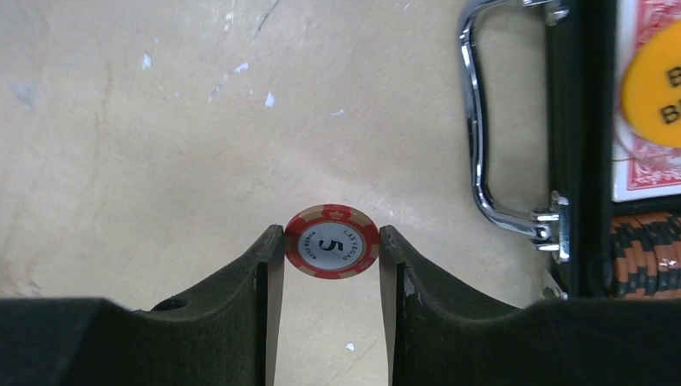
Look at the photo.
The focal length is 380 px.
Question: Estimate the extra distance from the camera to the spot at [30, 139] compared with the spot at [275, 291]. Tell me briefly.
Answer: 12.2 cm farther.

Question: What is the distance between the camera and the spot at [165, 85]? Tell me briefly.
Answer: Close to 20.4 cm.

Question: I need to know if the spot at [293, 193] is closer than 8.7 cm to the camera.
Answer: nope

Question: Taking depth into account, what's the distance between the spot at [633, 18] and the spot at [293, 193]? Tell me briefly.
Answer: Close to 16.9 cm.

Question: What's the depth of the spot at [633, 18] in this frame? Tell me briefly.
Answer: It's roughly 14.0 cm from the lens.

